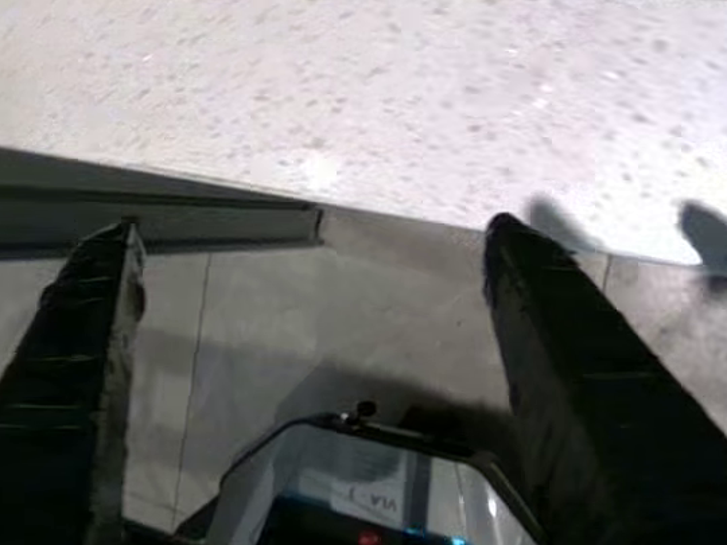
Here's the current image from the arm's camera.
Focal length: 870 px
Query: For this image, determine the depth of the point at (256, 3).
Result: 38.4 cm
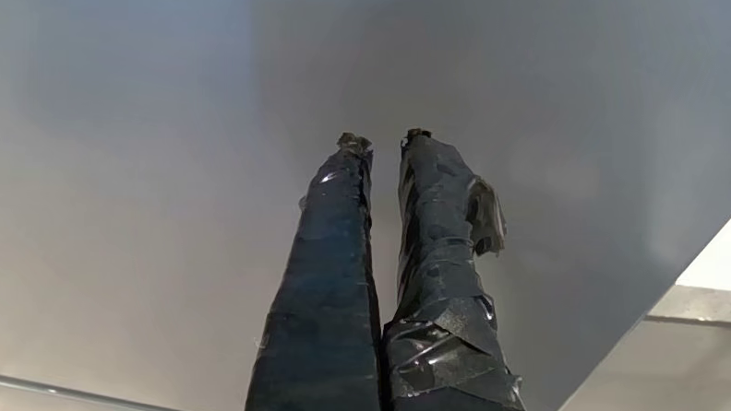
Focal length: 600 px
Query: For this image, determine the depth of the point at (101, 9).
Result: 23.3 cm
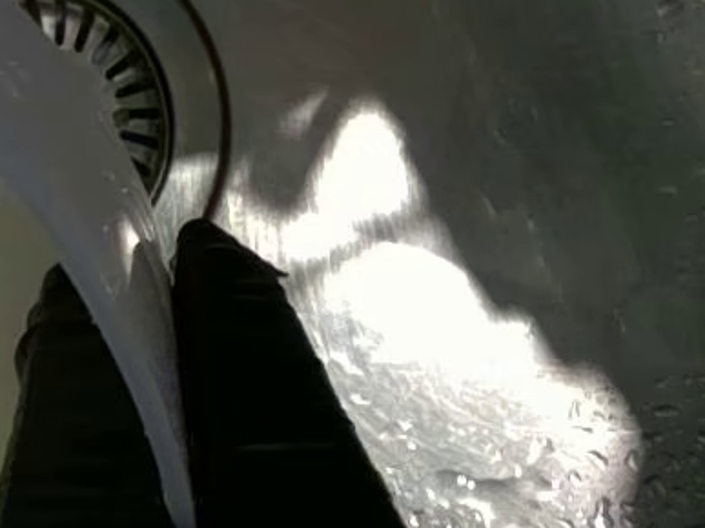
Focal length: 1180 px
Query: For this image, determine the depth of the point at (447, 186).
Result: 30.2 cm
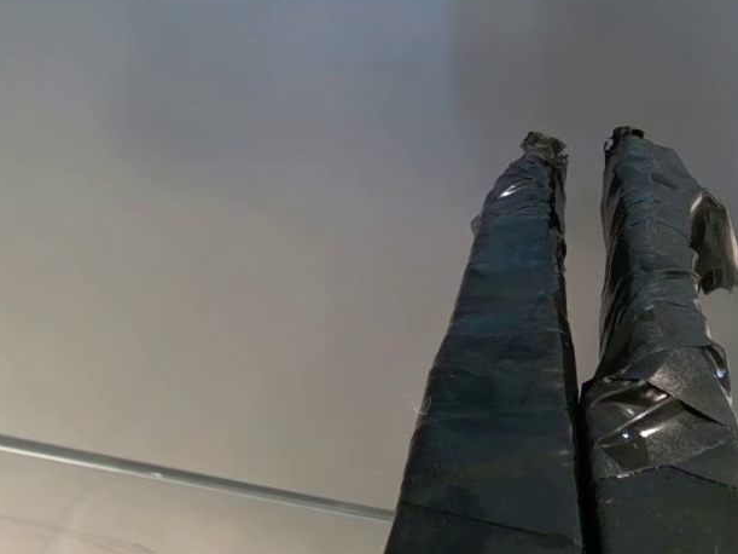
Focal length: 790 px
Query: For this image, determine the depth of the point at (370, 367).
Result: 27.9 cm
